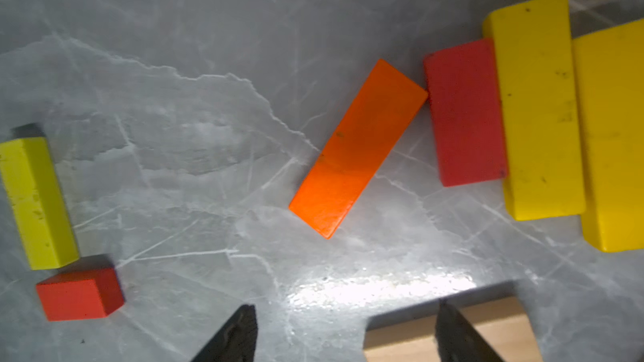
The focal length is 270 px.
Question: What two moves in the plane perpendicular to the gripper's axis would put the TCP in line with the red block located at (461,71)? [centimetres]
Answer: right: 5.7 cm, up: 7.0 cm

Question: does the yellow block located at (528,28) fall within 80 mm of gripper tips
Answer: no

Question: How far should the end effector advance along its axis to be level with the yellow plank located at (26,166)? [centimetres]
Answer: 10.3 cm

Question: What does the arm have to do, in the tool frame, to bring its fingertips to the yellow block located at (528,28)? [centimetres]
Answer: right: 8.2 cm, up: 8.6 cm, forward: 6.7 cm

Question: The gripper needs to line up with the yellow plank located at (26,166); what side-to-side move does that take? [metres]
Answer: left: 0.216 m

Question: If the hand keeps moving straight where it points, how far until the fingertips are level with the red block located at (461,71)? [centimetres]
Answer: 6.7 cm

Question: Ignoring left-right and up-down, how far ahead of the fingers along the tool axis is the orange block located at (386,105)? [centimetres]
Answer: 6.9 cm

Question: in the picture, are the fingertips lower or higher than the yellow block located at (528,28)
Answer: lower

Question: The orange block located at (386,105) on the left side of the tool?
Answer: no

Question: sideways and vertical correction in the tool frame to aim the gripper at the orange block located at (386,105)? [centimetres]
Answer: right: 2.4 cm, up: 5.4 cm

